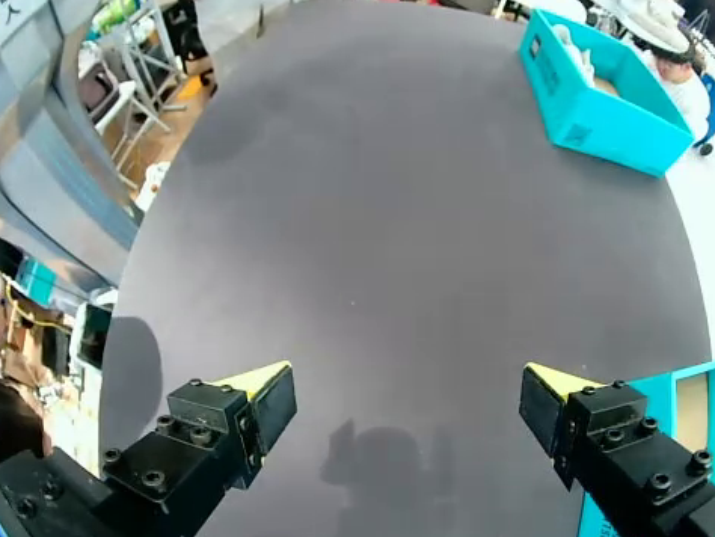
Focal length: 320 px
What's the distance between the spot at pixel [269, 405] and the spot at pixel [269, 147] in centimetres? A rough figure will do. 44 cm
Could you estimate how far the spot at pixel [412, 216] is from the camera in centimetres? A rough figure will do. 40 cm
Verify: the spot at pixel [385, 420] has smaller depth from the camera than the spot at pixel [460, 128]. yes
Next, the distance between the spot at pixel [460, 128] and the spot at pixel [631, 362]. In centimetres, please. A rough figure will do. 45 cm
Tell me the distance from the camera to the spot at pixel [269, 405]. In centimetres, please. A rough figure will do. 10 cm
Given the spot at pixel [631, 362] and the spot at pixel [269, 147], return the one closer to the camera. the spot at pixel [631, 362]
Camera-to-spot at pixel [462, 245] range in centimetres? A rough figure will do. 38 cm
